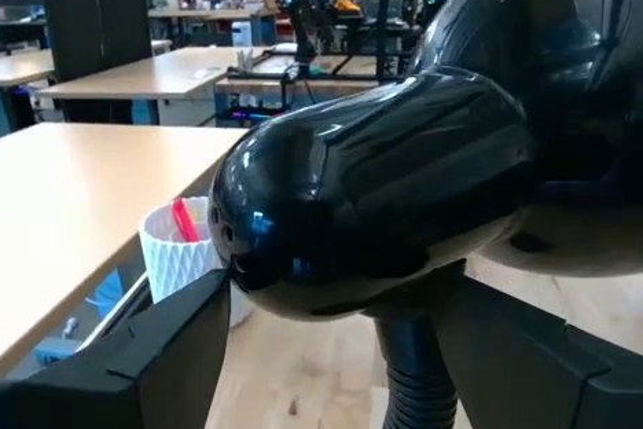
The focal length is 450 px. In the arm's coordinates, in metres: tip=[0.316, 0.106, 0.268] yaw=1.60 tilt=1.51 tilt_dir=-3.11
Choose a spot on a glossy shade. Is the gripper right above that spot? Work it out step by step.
Glossy shade: at (537, 157)
Where the gripper would land: (336, 289)
Offset right in the image ≈ 0.045 m
Offset up in the image ≈ 0.001 m
Image right, in the arm's axes = (cos(yaw), sin(yaw)) = (cos(1.60), sin(1.60)) = (-0.029, 1.000)
Image up, in the arm's axes = (-sin(yaw), cos(yaw)) = (-1.000, -0.029)
Move = offset right * image right + offset up * image up = 0.045 * (-0.029, 1.000) + 0.001 * (-1.000, -0.029) = (-0.002, 0.045) m
New position = tip + move = (0.316, 0.106) + (-0.002, 0.045) = (0.314, 0.151) m
Distance to move = sqrt((-0.002)^2 + 0.045^2) = 0.045 m
Lined up (within 0.02 m)? 0.045 >= 0.02, so no
